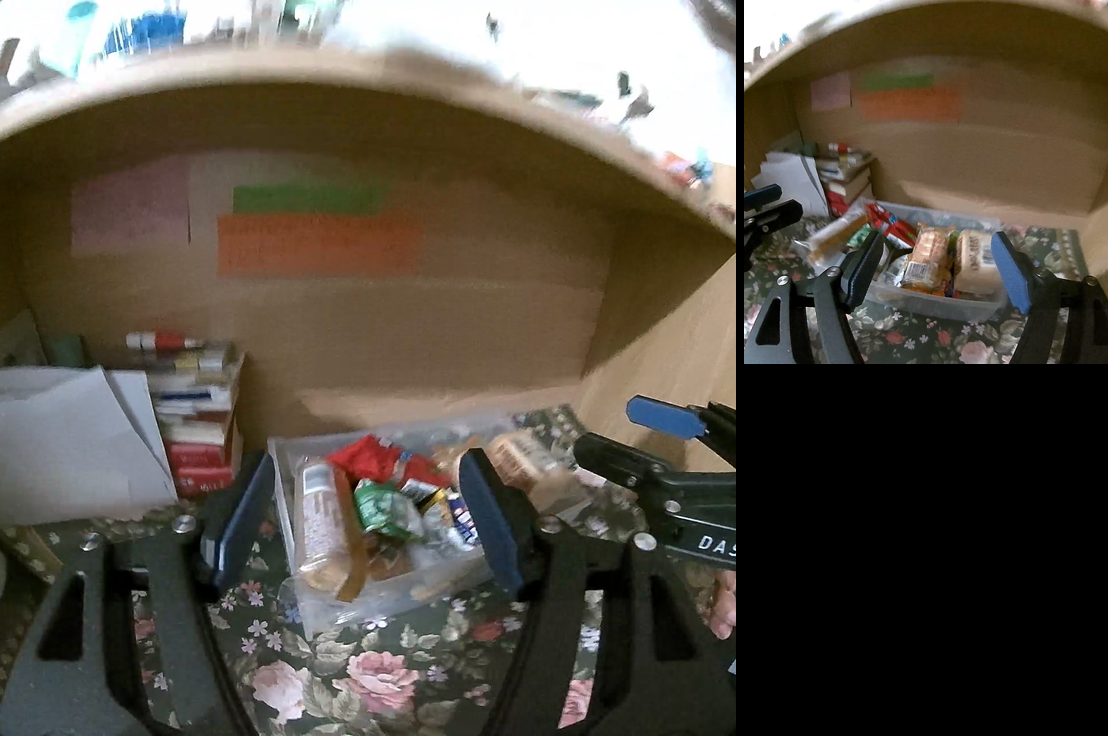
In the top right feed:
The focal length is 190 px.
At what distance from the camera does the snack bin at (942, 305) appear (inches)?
6.9 inches
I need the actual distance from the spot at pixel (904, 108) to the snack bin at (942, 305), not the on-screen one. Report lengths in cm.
32.7 centimeters
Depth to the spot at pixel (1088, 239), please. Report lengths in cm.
26.3 centimeters
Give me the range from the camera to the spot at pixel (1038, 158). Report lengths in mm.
291 millimeters
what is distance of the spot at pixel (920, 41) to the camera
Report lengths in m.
0.259 meters
